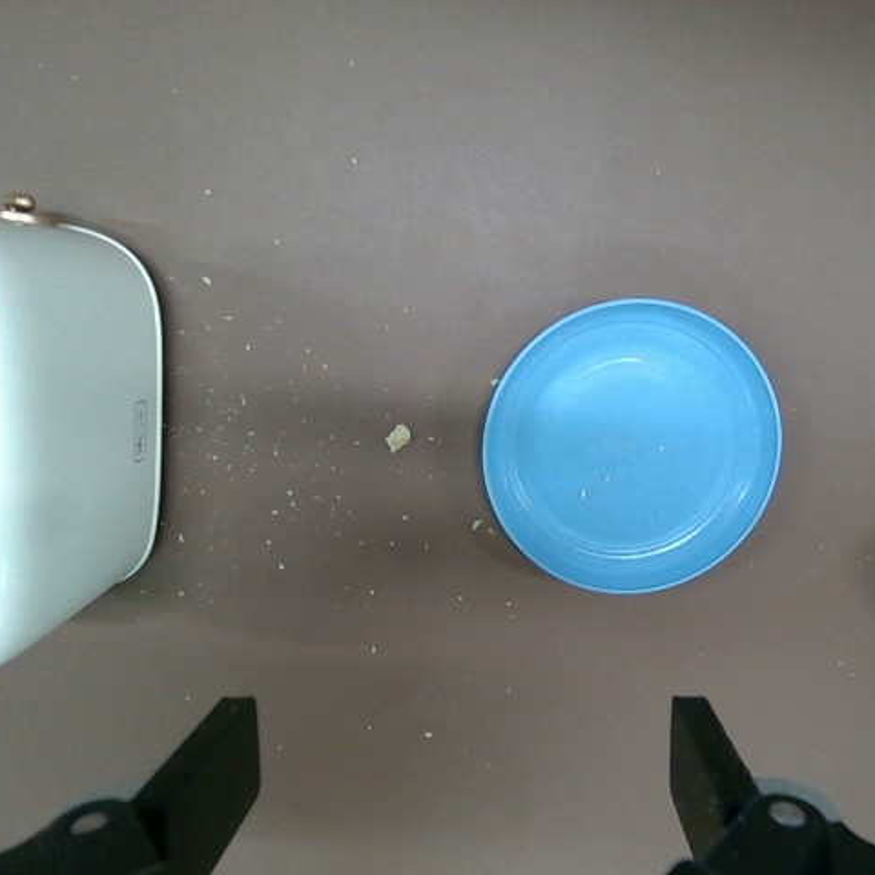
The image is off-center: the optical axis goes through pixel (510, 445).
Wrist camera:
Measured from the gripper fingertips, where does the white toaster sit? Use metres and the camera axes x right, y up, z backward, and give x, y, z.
(-0.207, 0.123, -0.159)

